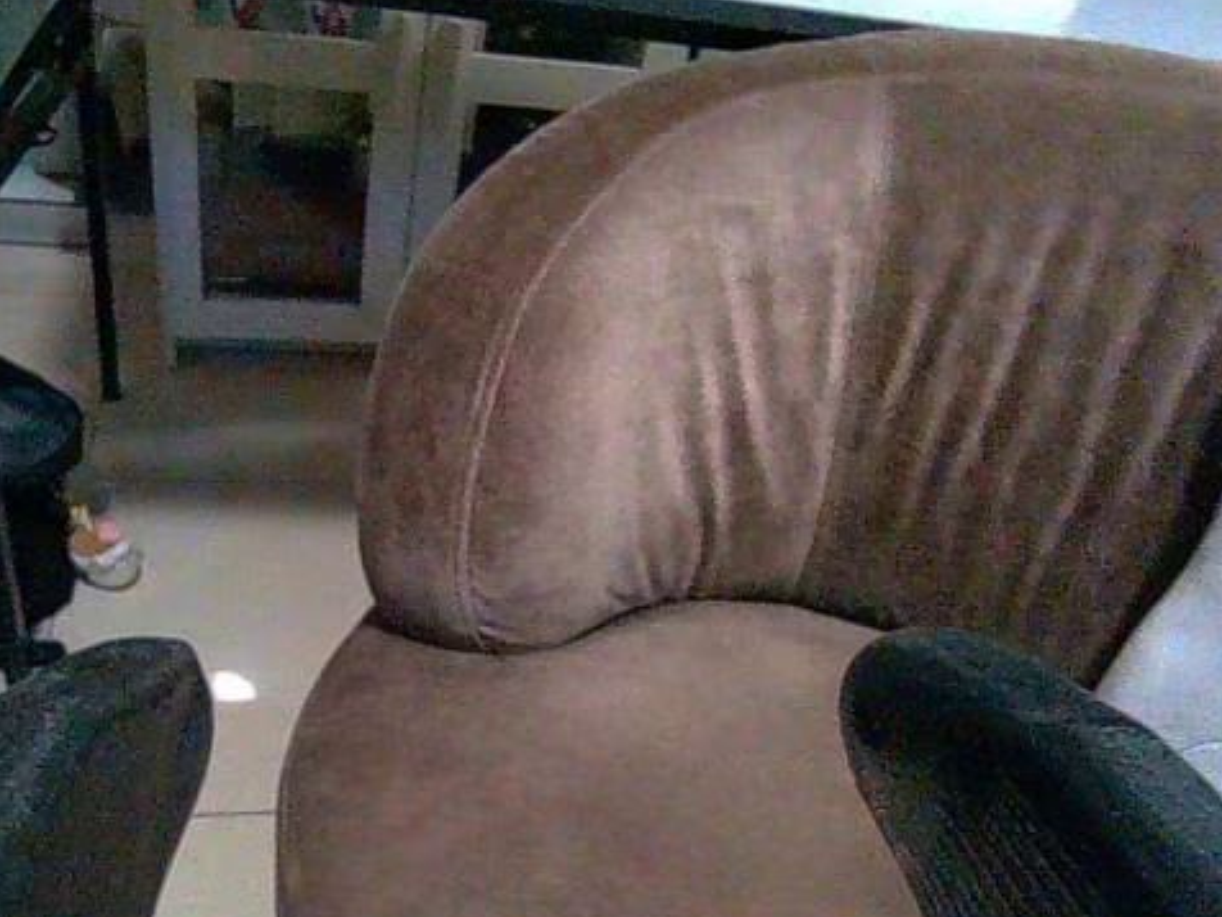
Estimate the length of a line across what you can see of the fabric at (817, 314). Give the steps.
Real size: about 37.2 cm
Edges: (804, 603), (831, 44)
Apparent size = sqrt((831 - 804)^2 + (603 - 44)^2) = 560 px
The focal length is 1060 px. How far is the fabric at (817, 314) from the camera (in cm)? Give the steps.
Depth = focal length * real size / apparent size = 1060 * 37.2 / 560 = 70.4 cm
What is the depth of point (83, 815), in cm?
7.4
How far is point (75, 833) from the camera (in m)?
0.072
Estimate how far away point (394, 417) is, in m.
0.600
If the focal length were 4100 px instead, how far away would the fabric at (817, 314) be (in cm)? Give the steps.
Depth = focal length * real size / apparent size = 4100 * 37.2 / 560 = 272.4 cm
